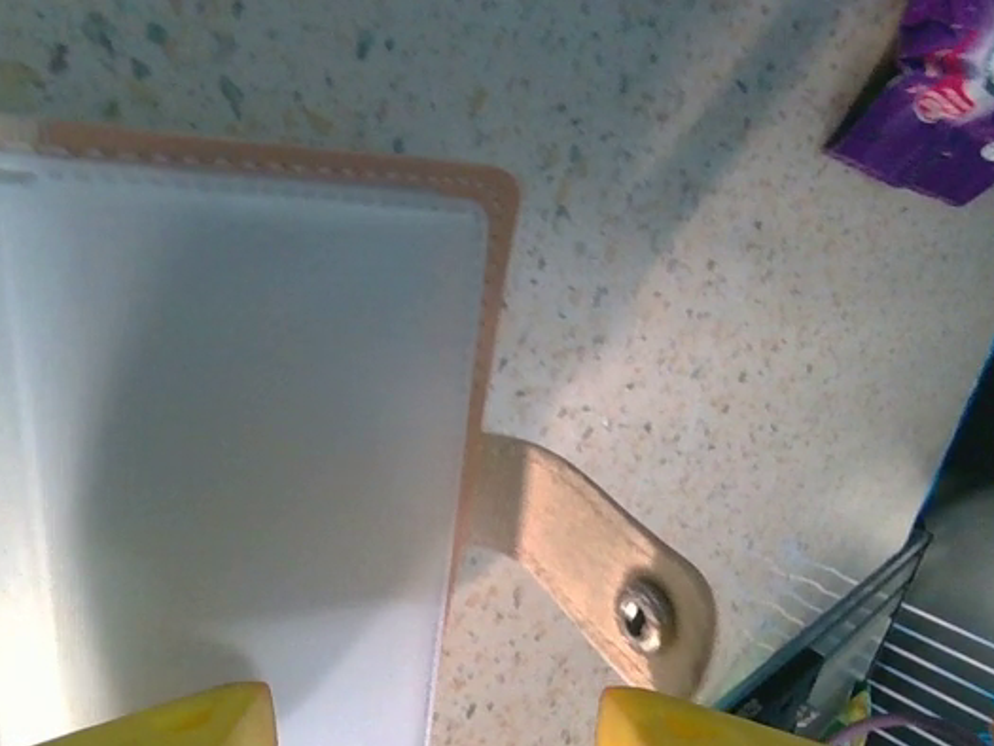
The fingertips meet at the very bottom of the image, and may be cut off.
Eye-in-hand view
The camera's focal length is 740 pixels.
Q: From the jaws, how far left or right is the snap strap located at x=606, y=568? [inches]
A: 1.0 inches to the right
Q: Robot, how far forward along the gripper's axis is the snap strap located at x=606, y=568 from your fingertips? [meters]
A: 0.018 meters
